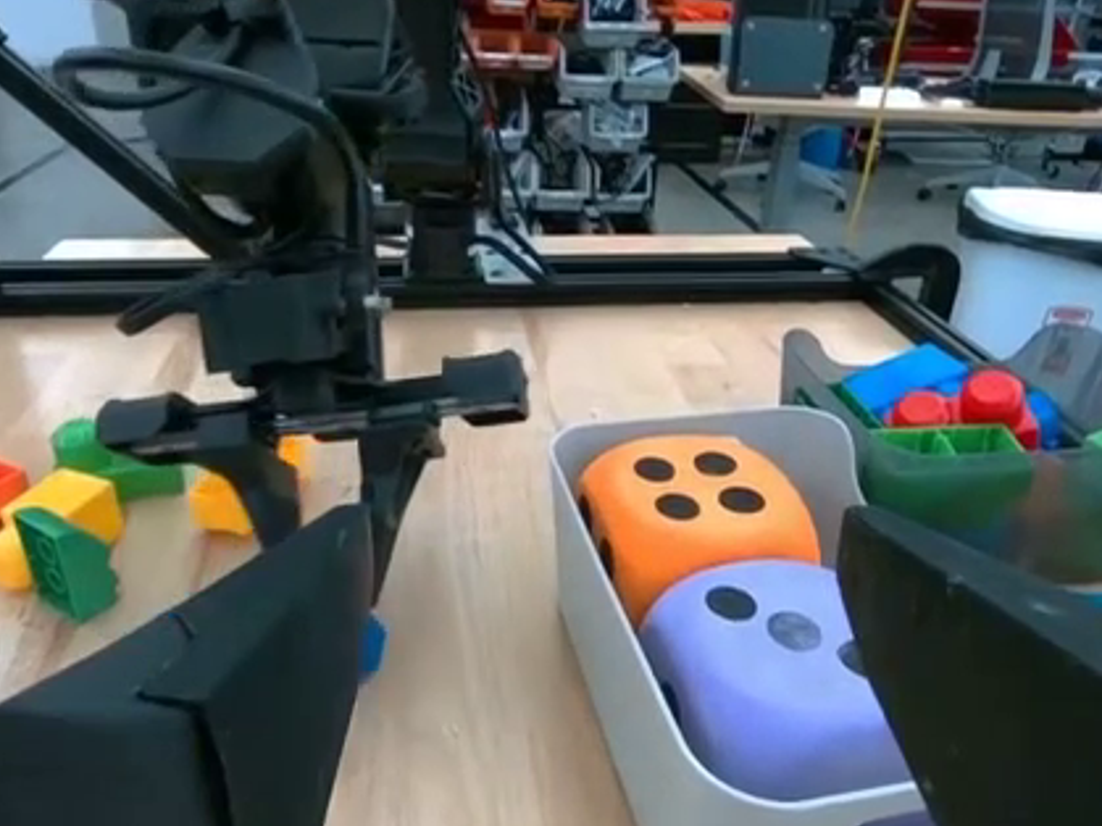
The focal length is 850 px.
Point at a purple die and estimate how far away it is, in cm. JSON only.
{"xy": [745, 632], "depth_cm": 25.9}
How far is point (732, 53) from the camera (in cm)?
228.0
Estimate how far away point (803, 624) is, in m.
0.264
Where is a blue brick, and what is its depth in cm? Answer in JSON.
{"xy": [927, 366], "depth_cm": 46.9}
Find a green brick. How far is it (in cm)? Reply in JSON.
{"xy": [67, 553], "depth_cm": 35.5}
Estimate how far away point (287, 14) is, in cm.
30.0
